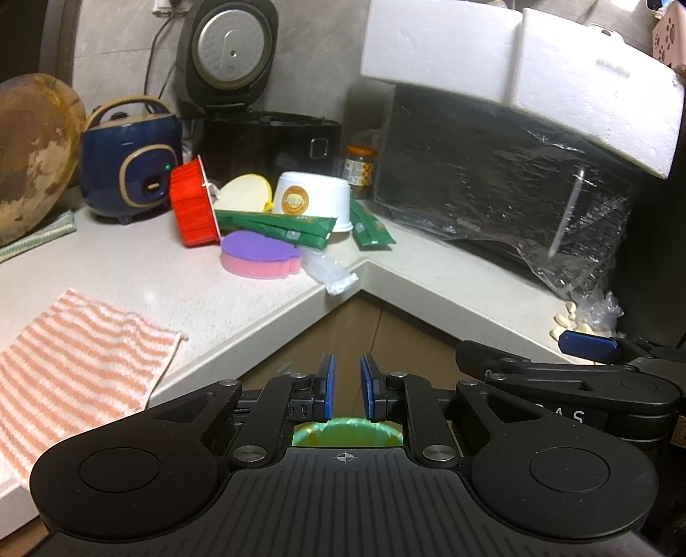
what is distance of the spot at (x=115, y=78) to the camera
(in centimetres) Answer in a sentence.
Along the camera's viewing axis, the spot at (x=115, y=78) is 45.9 centimetres out.
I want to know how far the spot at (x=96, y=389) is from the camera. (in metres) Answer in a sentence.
The spot at (x=96, y=389) is at a depth of 0.209 metres.
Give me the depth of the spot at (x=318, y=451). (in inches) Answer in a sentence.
The spot at (x=318, y=451) sits 2.4 inches from the camera.
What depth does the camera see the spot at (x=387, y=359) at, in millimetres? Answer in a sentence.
The range from the camera to the spot at (x=387, y=359) is 543 millimetres.
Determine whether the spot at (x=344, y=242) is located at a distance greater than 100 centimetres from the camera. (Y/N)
N.
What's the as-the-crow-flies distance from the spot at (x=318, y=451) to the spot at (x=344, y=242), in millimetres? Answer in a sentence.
A straight line from the spot at (x=318, y=451) to the spot at (x=344, y=242) would be 471 millimetres long.
